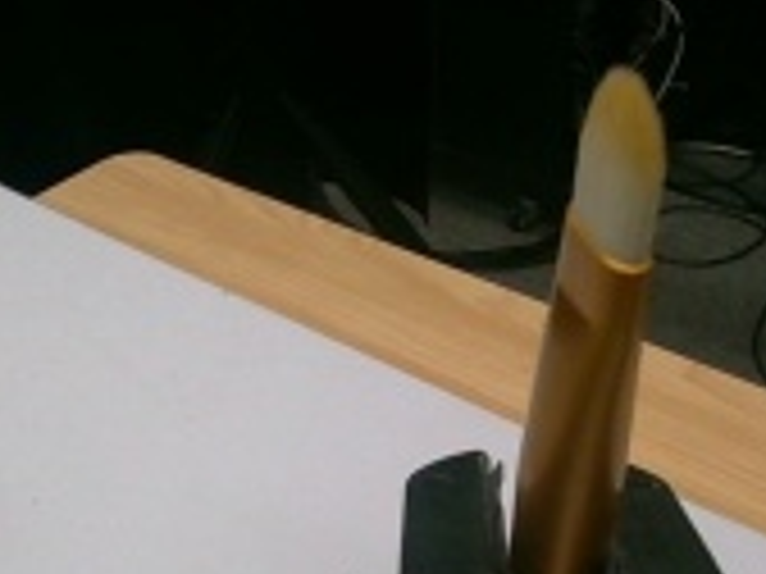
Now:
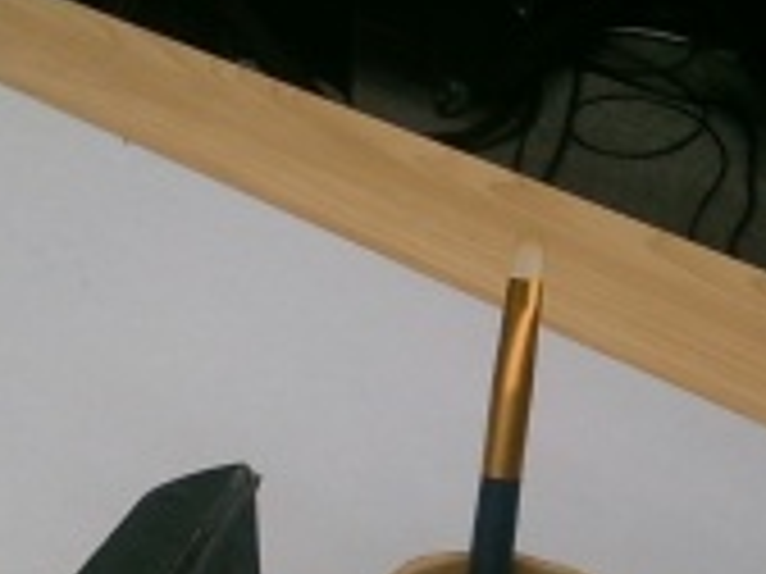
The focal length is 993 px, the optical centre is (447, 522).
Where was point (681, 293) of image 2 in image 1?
[712, 419]
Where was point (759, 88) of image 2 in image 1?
out of view
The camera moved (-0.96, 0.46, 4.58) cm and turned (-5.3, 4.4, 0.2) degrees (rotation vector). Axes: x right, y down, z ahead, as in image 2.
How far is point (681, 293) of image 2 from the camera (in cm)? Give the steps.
Same point in image 1: (712, 419)
Lens distortion: small
Without the rotation = (712, 419) rotated by (5.3, -4.4, -0.2) degrees = (634, 327)
Parallax in x = 634 - 681 = -47 px
Pixels from centre = 634 - 447 = 187 px
Depth = (focal length * move right - pixels from centre * move ahead) / parallax = (993 * (-0.96) - 187 * 4.58) / (-47) = (-953.28 - 856.46) / (-47) = -1809.74 / (-47) = 38.5 cm
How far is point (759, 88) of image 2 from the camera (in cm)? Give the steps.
Same point in image 1: out of view, so can't triangulate
Estimated depth ≈ 171.2 cm
